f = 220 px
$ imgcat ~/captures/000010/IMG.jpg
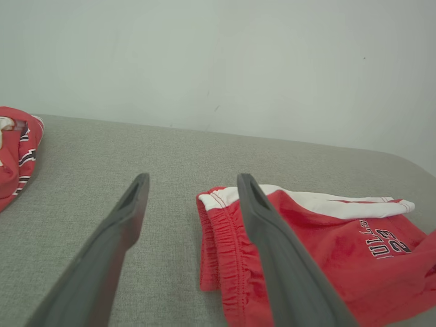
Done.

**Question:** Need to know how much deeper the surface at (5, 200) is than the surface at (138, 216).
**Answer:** Approximately 10.1 centimeters.

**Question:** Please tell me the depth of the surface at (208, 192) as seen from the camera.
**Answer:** Approximately 20.7 centimeters.

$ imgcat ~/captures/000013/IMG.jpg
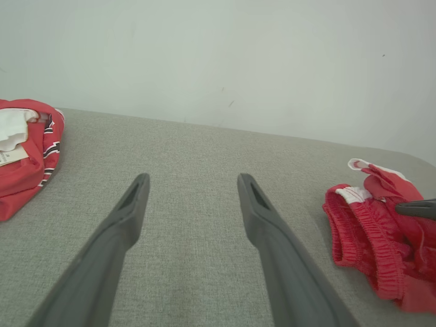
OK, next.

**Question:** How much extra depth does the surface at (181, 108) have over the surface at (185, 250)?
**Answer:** Approximately 38.5 centimeters.

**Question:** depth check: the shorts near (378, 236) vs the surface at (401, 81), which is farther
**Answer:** The surface at (401, 81).

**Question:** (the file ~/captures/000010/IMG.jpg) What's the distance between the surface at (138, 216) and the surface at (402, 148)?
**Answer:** Approximately 105.0 centimeters.

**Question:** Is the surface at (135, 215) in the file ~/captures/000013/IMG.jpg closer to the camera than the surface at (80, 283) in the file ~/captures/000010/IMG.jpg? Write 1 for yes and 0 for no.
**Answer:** 0

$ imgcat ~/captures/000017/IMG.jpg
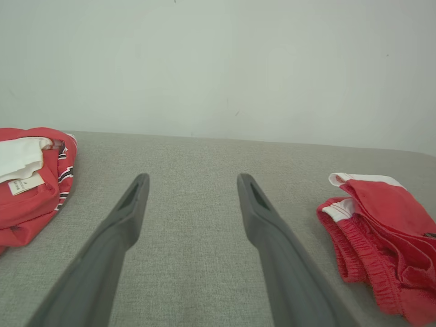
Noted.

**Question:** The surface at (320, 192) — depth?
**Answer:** Approximately 33.3 centimeters.

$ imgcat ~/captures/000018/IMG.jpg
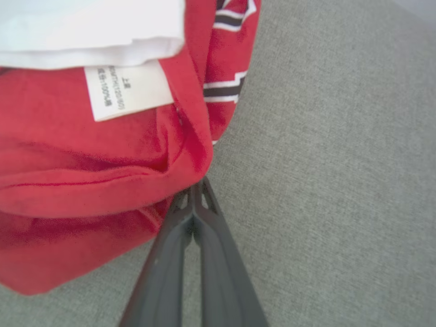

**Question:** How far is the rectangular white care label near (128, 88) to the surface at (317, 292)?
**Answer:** Approximately 12.5 centimeters.

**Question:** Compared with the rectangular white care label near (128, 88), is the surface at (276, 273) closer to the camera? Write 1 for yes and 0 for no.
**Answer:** 0

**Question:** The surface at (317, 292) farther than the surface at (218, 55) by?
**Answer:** Approximately 2.1 centimeters.

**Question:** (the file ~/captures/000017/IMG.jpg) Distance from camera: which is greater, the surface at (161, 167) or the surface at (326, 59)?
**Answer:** The surface at (326, 59).

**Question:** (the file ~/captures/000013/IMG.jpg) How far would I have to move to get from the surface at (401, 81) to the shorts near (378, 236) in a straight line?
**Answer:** Approximately 67.0 centimeters.

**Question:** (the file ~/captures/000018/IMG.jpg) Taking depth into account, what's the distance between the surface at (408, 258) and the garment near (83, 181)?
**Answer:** Approximately 16.0 centimeters.

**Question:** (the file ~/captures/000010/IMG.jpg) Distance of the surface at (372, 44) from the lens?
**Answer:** Approximately 61.4 centimeters.

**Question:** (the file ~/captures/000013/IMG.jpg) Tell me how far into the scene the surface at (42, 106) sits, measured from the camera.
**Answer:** Approximately 24.4 centimeters.

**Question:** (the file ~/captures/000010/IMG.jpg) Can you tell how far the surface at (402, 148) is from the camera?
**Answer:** Approximately 86.8 centimeters.

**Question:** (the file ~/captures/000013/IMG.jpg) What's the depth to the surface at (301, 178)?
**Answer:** Approximately 33.9 centimeters.

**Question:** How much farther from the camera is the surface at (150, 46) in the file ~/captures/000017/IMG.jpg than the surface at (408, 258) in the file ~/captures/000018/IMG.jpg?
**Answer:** 36.1 centimeters.

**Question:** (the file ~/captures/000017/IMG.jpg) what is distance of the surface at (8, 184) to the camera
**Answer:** Approximately 20.9 centimeters.

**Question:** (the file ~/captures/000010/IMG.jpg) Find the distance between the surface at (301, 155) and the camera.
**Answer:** Approximately 44.2 centimeters.

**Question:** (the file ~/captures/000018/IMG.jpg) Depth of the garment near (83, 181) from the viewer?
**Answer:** Approximately 7.4 centimeters.

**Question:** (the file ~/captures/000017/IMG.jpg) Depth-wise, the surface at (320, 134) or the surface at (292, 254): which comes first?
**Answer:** The surface at (292, 254).

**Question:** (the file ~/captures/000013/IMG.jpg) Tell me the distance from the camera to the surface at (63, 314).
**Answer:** Approximately 4.8 centimeters.

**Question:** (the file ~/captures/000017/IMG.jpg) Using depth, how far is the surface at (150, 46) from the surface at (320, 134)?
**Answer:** Approximately 53.7 centimeters.

